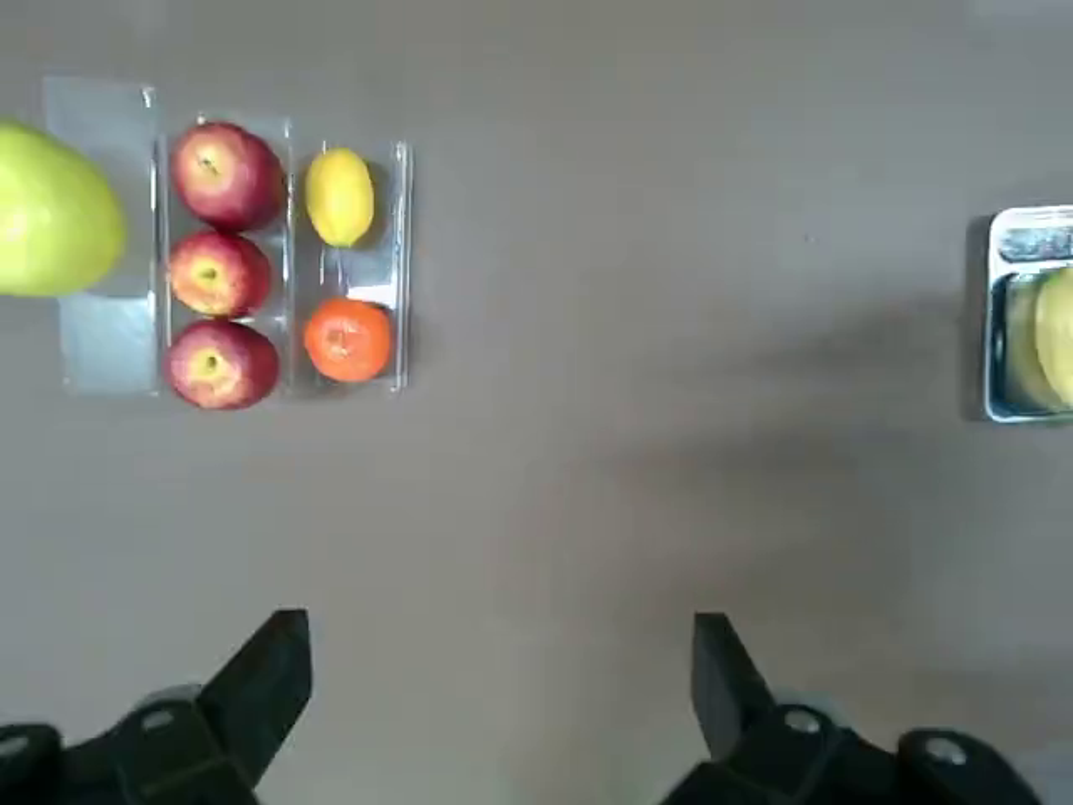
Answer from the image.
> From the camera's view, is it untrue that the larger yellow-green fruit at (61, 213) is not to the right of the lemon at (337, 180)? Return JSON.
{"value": "no"}
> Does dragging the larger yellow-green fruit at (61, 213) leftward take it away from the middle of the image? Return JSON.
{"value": "yes"}
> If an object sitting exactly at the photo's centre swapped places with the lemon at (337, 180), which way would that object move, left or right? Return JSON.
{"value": "left"}
